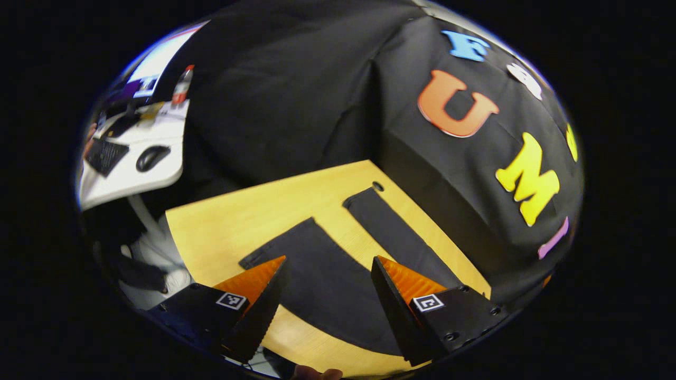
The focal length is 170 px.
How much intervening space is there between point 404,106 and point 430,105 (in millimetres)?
114

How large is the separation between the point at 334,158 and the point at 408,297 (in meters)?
0.92

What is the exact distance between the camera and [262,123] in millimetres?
636

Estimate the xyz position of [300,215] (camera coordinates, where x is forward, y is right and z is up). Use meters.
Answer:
(0.314, -0.070, -0.048)

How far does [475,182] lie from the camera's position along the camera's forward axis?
497mm

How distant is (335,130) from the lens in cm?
84.9

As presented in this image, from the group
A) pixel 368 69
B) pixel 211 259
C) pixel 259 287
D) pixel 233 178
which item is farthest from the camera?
pixel 233 178

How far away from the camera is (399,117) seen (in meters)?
0.61

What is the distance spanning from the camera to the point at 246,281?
0.280 ft

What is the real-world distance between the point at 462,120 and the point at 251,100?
840mm

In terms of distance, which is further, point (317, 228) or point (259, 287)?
point (317, 228)

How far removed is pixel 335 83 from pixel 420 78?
0.38m

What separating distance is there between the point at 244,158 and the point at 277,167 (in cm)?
18.5

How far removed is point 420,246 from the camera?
400 mm

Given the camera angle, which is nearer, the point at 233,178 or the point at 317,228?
the point at 317,228

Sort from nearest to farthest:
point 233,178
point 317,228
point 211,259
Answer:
point 211,259
point 317,228
point 233,178

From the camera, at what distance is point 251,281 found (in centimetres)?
8.7

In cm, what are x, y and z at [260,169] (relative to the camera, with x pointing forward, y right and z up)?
(79.4, -38.8, 13.9)

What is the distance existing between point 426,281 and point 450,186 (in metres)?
0.62

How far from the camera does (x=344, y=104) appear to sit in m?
0.73

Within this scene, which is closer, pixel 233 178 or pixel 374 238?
pixel 374 238

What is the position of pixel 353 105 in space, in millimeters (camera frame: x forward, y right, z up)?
(733, 83, 491)

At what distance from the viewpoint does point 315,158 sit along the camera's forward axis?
0.90 meters
